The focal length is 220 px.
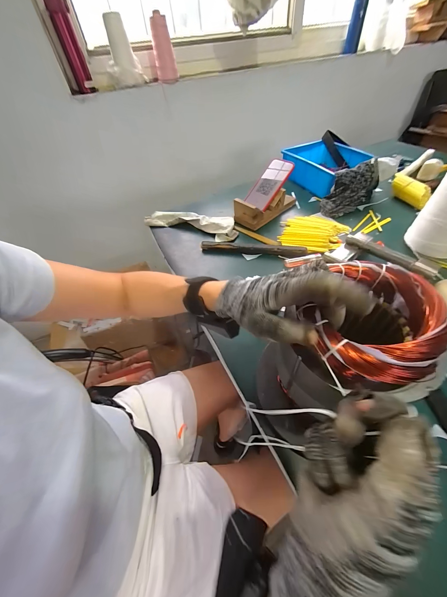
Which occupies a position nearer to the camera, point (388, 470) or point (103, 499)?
point (388, 470)

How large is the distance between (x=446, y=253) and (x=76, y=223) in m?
1.235

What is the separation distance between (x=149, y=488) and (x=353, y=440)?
0.402 m

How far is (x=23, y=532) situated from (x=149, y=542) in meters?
0.283

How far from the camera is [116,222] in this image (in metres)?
1.012

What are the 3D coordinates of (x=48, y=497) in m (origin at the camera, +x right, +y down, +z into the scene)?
(-0.148, 0.169, 0.191)

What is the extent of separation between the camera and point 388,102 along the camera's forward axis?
136.0 cm

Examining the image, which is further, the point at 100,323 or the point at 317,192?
the point at 100,323

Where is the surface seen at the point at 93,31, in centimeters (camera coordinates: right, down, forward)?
(-55.5, -113.6, 95.6)

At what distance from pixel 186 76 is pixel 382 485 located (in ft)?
4.018

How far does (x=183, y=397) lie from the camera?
1.735ft

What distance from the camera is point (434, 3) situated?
105.3 centimetres

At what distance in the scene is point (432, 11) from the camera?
105.6 centimetres

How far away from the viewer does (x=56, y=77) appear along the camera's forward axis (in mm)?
693

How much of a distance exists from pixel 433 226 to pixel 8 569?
2.430 ft

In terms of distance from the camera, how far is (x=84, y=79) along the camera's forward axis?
0.744 m

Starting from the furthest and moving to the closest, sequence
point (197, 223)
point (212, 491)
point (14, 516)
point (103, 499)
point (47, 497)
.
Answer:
point (197, 223) → point (212, 491) → point (103, 499) → point (47, 497) → point (14, 516)

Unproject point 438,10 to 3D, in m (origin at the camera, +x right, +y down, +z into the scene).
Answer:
(1.014, -1.358, 1.063)

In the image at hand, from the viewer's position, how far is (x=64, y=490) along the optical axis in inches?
8.10

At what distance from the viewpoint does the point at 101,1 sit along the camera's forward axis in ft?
2.866

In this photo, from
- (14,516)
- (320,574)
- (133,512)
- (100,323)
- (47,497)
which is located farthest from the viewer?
(100,323)

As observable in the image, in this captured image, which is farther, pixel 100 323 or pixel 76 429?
pixel 100 323

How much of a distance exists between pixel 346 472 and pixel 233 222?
1.897ft
